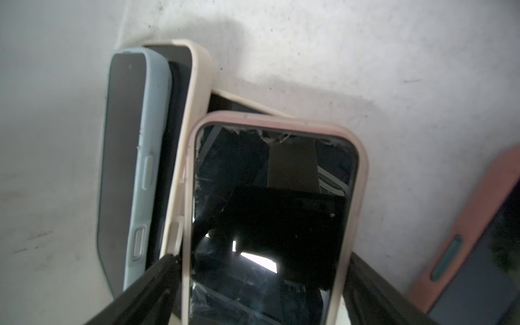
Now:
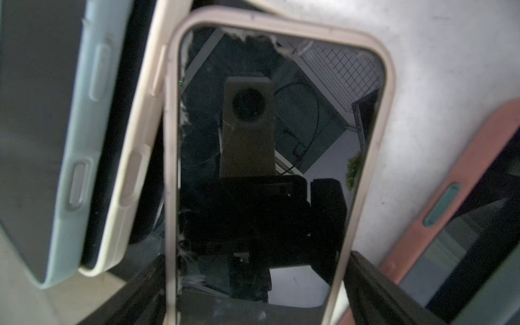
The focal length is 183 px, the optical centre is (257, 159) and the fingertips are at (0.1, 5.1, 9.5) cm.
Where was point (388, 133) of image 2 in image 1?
[379, 188]
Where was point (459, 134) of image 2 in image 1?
[460, 186]
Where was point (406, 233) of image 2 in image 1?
[418, 289]
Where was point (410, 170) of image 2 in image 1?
[411, 223]
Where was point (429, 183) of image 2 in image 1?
[434, 235]
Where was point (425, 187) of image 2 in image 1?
[431, 240]
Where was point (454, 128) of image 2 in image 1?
[452, 179]
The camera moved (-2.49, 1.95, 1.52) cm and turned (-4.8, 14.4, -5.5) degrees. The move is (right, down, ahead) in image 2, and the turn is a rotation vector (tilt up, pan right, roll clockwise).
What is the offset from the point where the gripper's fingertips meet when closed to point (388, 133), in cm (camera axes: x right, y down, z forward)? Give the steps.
Match in image 1: (379, 188)
Lens distortion: small
Without the rotation = (379, 188) rotated by (4.8, -14.4, 5.5) degrees = (318, 178)
Parallax in x = 318 - 388 = -70 px
Pixels from centre = 318 - 257 = 61 px
Depth = (focal length * move right - pixels from centre * move ahead) / parallax = (183 * (-2.49) - 61 * 1.52) / (-70) = (-455.67 - 92.72) / (-70) = -548.39 / (-70) = 7.8 cm
Right of the camera = (x - centre x) * depth / focal length = (388 - 257) * 7.8 / 183 = 5.6 cm
Down from the camera = (y - centre y) * depth / focal length = (133 - 159) * 7.8 / 183 = -1.1 cm
From the fingertips = (right, down, depth) - fingertips = (5.6, -1.1, 7.8) - (0.1, 5.1, 9.5) = (5.5, -6.2, -1.7) cm
Is that point where the fingertips would close? no
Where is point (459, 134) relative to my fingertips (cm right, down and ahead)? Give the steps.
Match in image 1: (460, 186)
Lens distortion: small
Without the rotation = (460, 186) rotated by (4.8, -14.4, 5.5) degrees = (375, 180)
Parallax in x = 375 - 459 = -84 px
Pixels from centre = 375 - 257 = 118 px
Depth = (focal length * move right - pixels from centre * move ahead) / parallax = (183 * (-2.49) - 118 * 1.52) / (-84) = (-455.67 - 179.36) / (-84) = -635.03 / (-84) = 7.6 cm
Right of the camera = (x - centre x) * depth / focal length = (459 - 257) * 7.6 / 183 = 8.4 cm
Down from the camera = (y - centre y) * depth / focal length = (134 - 159) * 7.6 / 183 = -1.0 cm
From the fingertips = (right, down, depth) - fingertips = (8.4, -1.0, 7.6) - (0.1, 5.1, 9.5) = (8.3, -6.1, -1.9) cm
Is that point where the fingertips would close? no
